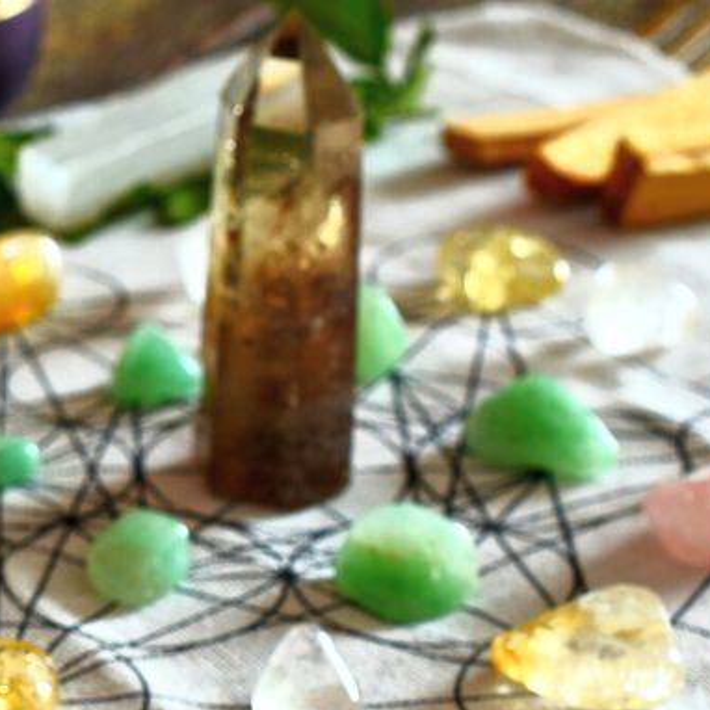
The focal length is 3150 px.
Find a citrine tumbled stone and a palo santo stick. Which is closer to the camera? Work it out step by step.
Citrine tumbled stone: at (597, 651), depth: about 50.9 cm
Palo santo stick: at (521, 131), depth: about 69.7 cm
Depths: 50.9 < 69.7
Closer to the camera: citrine tumbled stone
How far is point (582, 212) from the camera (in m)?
0.673
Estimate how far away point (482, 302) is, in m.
0.633
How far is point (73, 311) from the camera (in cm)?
64.6
